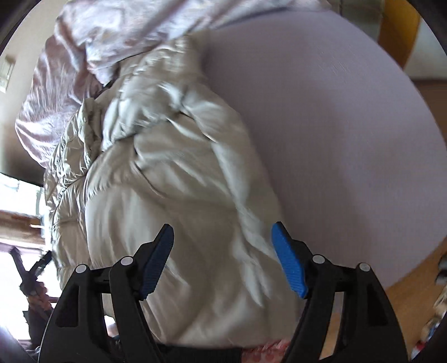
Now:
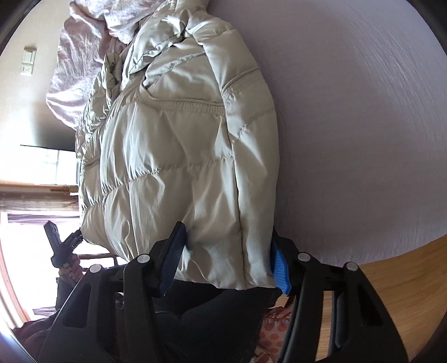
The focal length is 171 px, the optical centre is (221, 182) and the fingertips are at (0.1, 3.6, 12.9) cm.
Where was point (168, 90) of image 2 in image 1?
[175, 188]
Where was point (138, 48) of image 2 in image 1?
[128, 114]
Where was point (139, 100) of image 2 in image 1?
[137, 188]
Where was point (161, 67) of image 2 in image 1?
[161, 153]
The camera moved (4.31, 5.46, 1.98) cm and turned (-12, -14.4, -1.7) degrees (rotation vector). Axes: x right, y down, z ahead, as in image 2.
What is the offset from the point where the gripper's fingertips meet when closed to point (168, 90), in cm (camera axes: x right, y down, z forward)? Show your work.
In image 1: (175, 188)
Lens distortion: too large to triangulate
Estimated depth ≈ 13.2 cm
Right of the camera ≈ -4.8 cm
Down from the camera ≈ -8.2 cm
Offset = (right, down, depth) - fingertips = (-4.8, -8.2, 13.2) - (0.1, 3.6, 12.9) = (-4.9, -11.8, 0.3) cm
Would closing now pinch that exact spot? no
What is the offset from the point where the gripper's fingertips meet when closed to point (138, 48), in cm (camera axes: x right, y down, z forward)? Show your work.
In image 1: (128, 114)
Lens distortion: too large to triangulate
Estimated depth ≈ 15.7 cm
Right of the camera ≈ -11.0 cm
Down from the camera ≈ -17.9 cm
Offset = (right, down, depth) - fingertips = (-11.0, -17.9, 15.7) - (0.1, 3.6, 12.9) = (-11.1, -21.5, 2.8) cm
Would closing now pinch that exact spot? no
